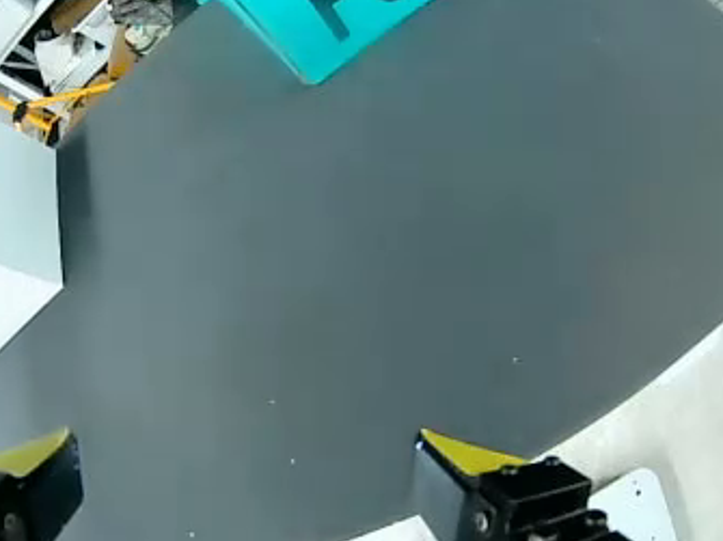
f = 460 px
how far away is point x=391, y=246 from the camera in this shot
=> 34.6 cm
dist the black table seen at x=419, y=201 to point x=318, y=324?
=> 12.3 cm
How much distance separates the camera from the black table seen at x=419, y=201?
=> 34.8 cm
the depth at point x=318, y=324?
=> 34.9 cm
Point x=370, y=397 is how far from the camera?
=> 31.7 cm
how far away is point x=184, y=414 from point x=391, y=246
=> 23.1 cm
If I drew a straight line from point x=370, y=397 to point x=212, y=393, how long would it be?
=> 14.2 cm
